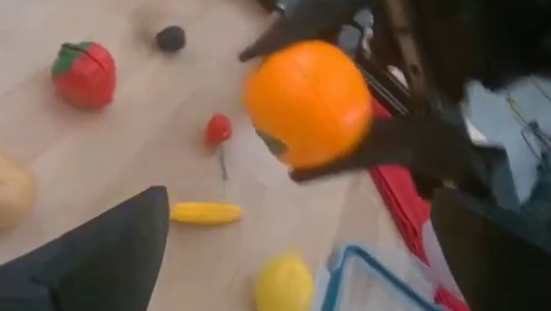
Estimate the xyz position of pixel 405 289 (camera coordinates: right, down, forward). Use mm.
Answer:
(127, 131, 403)

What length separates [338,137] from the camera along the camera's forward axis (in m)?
0.157

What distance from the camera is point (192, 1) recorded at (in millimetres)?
433

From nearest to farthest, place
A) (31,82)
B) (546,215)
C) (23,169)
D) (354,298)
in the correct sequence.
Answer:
(23,169) → (31,82) → (354,298) → (546,215)

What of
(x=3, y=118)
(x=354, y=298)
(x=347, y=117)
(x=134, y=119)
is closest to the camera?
(x=347, y=117)

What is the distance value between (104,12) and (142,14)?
1.54 inches

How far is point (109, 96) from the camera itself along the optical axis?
0.956ft

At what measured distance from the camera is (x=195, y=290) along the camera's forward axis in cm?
28.0

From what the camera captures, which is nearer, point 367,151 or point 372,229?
point 367,151

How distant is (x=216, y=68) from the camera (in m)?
0.404

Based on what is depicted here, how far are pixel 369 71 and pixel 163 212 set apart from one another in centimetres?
51.2

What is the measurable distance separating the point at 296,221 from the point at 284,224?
1.6 centimetres

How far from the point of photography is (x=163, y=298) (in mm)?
264

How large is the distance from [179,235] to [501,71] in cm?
22.5

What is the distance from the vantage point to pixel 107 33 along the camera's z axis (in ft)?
1.112

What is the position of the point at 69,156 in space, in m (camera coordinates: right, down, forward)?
(-0.143, 0.001, 0.268)

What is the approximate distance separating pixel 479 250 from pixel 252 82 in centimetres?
10.6

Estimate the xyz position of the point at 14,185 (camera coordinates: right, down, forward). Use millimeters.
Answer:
(-142, 16, 208)

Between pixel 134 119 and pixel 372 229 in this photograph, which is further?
pixel 372 229

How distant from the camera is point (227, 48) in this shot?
0.431 metres

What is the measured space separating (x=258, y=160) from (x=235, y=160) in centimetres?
2.7

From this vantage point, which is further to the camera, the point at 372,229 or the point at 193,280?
the point at 372,229

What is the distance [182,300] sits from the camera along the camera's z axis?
27.1 cm
